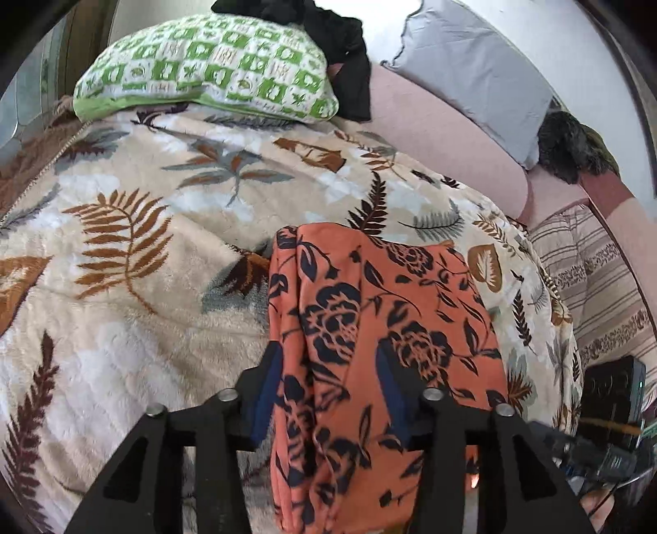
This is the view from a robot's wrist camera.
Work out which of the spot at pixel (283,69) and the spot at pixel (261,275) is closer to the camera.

The spot at pixel (261,275)

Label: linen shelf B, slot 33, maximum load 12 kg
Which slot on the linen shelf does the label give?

The label gives slot 33.

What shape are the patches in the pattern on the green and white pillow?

Roughly square

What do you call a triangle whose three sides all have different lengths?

It is called a scalene triangle.

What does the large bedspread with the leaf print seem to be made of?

Soft, fleecy fabric

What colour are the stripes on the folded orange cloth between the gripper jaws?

It has dark flowers, not stripes.

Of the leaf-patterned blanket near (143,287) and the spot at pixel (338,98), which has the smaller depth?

The leaf-patterned blanket near (143,287)

